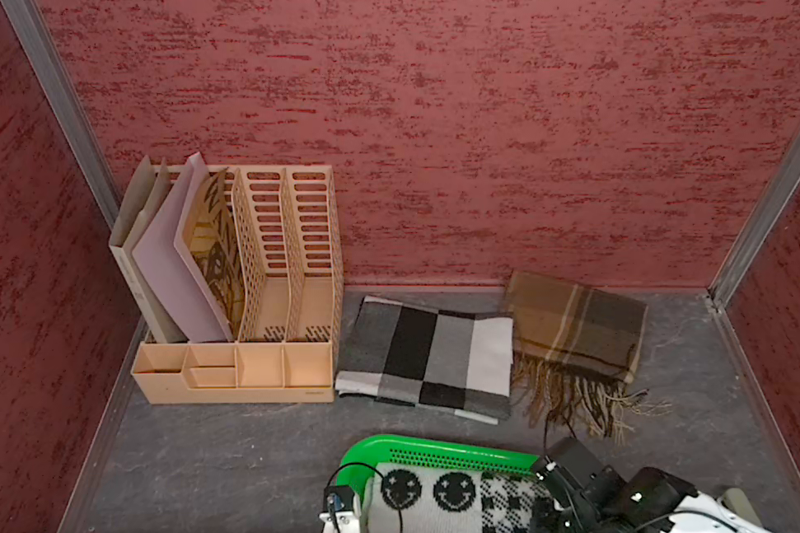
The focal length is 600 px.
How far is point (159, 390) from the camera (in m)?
1.020
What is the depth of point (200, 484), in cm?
95.8
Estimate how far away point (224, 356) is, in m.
1.025
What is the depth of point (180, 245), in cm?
88.8
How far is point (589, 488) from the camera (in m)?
0.633
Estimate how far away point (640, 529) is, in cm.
56.1
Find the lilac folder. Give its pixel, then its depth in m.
(183, 298), 1.004 m
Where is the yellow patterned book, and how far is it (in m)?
(211, 244), 1.011 m
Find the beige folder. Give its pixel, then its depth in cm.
(160, 328), 99.3 cm
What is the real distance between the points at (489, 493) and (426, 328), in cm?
39.1
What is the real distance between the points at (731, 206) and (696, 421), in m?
0.411
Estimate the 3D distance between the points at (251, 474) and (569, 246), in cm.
74.0
